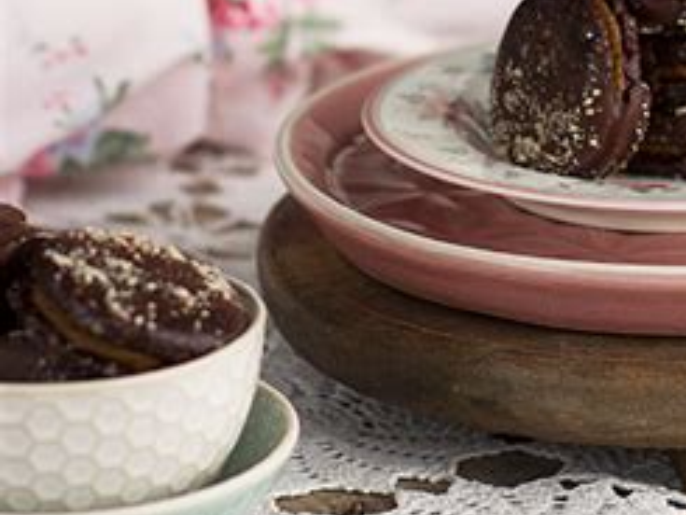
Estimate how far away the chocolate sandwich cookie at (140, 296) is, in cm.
100.7
